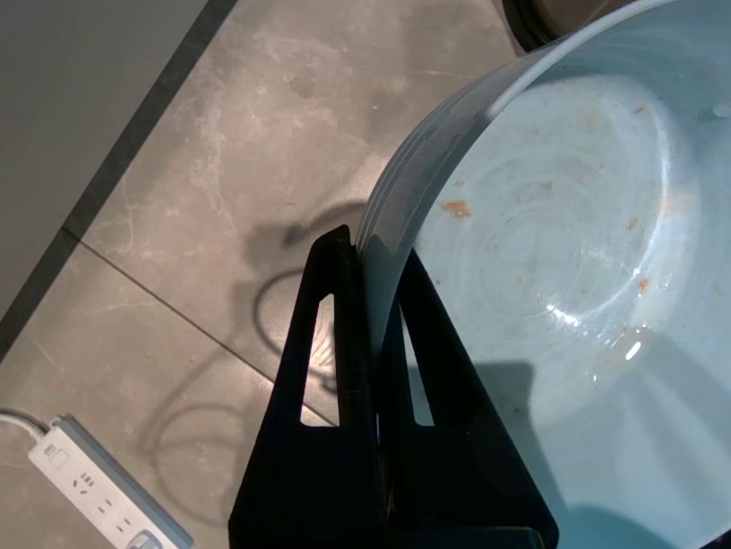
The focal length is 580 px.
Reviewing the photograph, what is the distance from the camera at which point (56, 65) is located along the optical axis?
38.5 cm

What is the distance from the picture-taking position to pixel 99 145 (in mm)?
501

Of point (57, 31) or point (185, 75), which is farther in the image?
point (185, 75)

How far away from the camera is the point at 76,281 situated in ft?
2.052

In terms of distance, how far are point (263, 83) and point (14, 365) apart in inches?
16.48

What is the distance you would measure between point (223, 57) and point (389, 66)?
0.179 meters

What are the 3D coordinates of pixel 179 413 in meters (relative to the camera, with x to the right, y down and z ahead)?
(-0.208, 0.154, 0.635)

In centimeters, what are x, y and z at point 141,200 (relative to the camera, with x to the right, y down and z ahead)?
(-24.9, -8.1, 62.9)

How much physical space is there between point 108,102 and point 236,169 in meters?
0.179

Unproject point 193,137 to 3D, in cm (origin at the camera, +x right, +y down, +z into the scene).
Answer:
(-19.1, -15.0, 63.1)

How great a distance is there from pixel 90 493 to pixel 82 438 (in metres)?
0.061

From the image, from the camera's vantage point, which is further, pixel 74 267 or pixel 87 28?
pixel 74 267

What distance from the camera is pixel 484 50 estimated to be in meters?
0.634

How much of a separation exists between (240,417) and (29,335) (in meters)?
0.255

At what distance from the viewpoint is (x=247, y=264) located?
0.640m

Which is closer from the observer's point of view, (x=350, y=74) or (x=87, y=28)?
(x=87, y=28)

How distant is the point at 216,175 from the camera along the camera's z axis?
634 mm

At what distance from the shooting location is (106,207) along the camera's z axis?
62.6 centimetres

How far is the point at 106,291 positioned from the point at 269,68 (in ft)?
0.995

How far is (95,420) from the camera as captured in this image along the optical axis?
0.630 meters

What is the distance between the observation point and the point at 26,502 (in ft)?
2.056
